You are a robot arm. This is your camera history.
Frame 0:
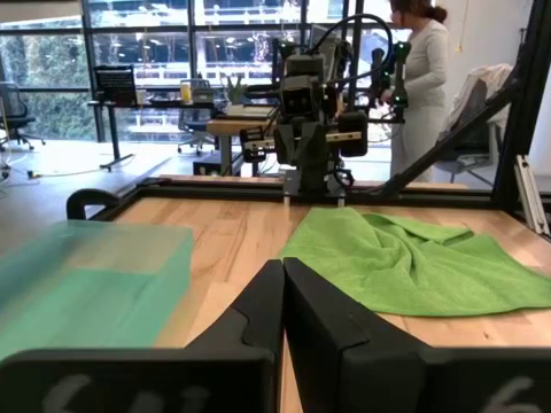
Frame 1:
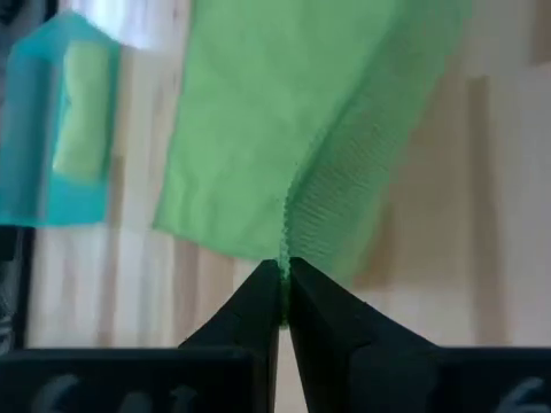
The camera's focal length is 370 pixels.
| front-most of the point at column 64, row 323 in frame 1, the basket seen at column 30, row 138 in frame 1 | The point at column 64, row 323 in frame 1 |
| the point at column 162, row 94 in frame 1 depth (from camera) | 0.39 m |
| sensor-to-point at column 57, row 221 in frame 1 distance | 0.40 m |
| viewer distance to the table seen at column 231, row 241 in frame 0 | 0.58 m |
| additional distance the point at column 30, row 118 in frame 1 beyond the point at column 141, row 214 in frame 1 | 0.13 m |
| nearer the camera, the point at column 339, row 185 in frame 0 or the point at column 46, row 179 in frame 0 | The point at column 339, row 185 in frame 0 |
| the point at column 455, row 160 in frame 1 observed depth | 0.23 m |
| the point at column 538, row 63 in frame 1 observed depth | 0.21 m |
